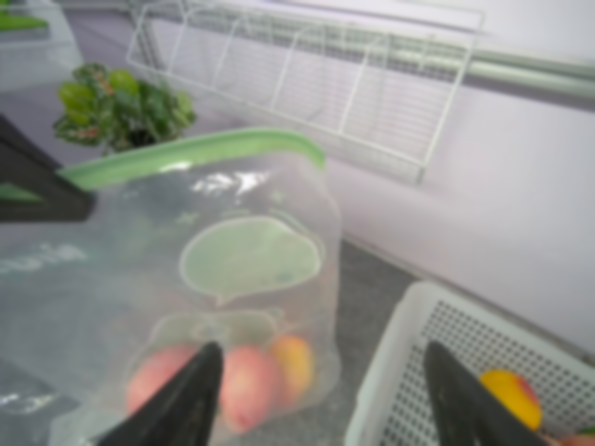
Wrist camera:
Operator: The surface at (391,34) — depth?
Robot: Approximately 32.1 cm
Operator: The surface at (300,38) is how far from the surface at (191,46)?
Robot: Approximately 33.2 cm
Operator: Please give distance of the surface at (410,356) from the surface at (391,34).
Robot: Approximately 46.1 cm
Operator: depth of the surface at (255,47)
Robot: Approximately 48.7 cm
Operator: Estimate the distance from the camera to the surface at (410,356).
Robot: Approximately 41.0 cm
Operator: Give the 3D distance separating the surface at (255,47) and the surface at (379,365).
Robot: Approximately 54.7 cm
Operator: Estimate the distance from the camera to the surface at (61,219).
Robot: Approximately 11.9 cm
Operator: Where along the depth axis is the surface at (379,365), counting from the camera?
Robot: Approximately 30.4 cm
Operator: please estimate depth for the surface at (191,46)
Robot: Approximately 60.5 cm
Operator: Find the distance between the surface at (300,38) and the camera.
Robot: Approximately 41.3 cm
